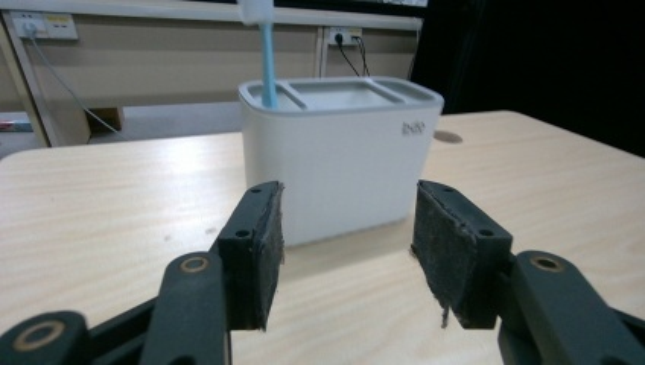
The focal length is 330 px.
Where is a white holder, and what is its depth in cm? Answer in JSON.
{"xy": [339, 152], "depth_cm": 22.7}
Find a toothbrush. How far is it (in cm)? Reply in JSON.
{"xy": [268, 61], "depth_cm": 18.8}
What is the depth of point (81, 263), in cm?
23.0
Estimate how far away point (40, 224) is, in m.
0.26
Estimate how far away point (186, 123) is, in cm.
212.9
